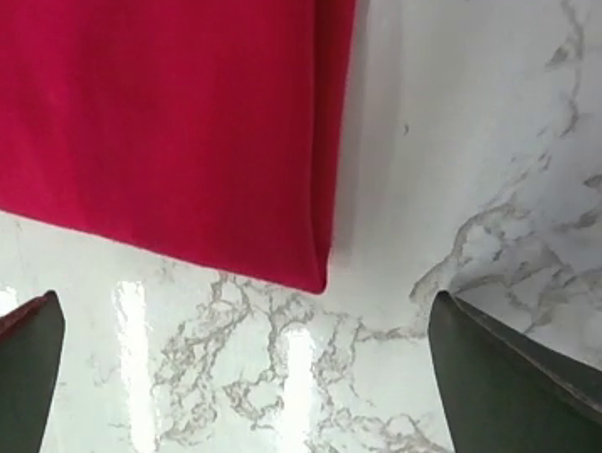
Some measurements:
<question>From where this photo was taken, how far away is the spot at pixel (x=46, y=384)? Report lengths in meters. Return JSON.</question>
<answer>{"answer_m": 0.134}</answer>
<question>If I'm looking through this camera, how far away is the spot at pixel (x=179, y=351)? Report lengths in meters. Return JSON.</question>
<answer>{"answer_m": 0.197}</answer>
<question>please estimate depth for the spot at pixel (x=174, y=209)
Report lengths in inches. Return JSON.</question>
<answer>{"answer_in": 6.0}</answer>
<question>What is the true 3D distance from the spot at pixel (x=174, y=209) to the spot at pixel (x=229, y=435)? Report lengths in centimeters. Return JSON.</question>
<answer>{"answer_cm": 8.8}</answer>
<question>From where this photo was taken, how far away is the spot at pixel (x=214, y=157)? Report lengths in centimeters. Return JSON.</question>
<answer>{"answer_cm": 14.2}</answer>
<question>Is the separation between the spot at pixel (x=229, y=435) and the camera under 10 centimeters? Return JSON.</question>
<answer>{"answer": false}</answer>
